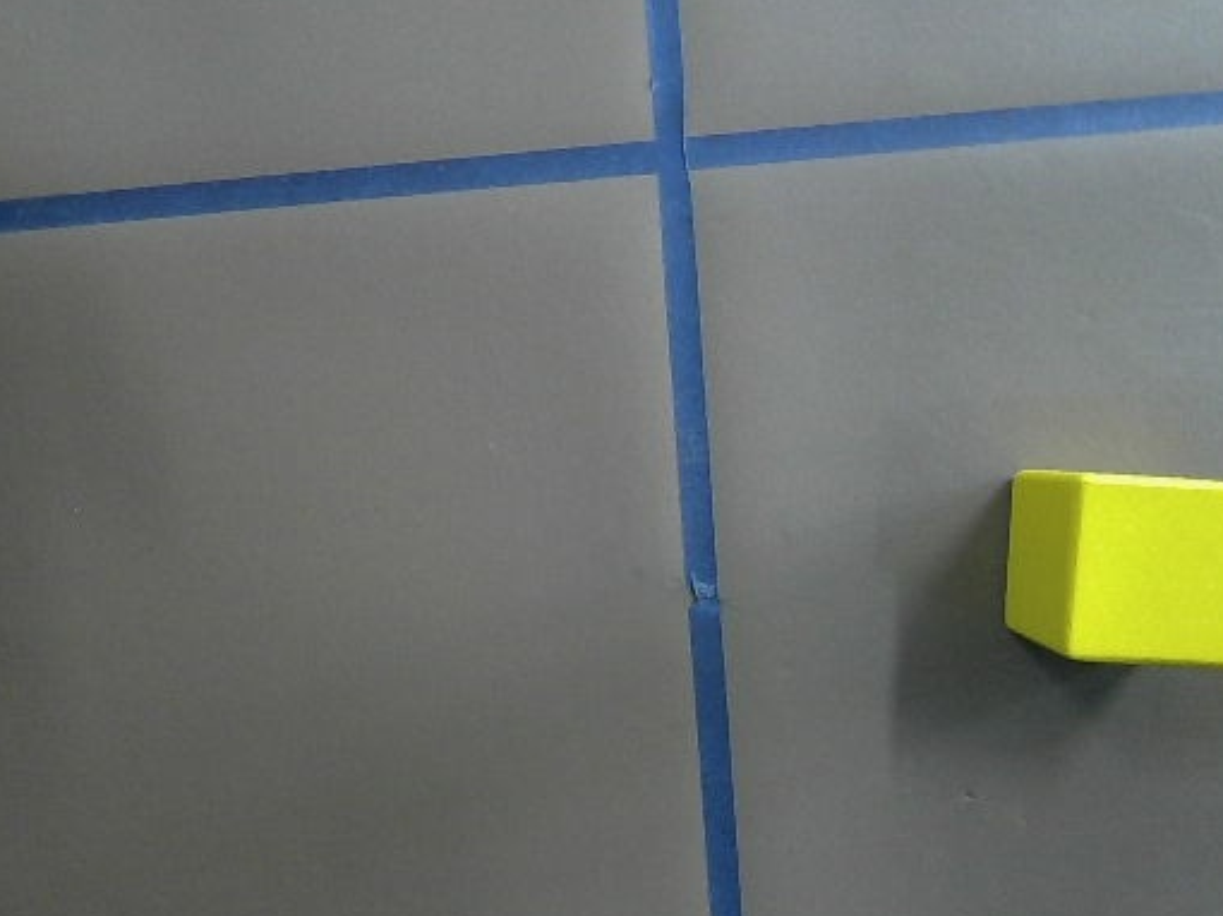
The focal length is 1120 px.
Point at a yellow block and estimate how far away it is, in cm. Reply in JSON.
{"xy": [1133, 569], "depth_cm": 29.0}
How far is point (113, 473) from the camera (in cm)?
35.2
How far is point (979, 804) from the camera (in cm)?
34.5
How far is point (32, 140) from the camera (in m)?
0.347
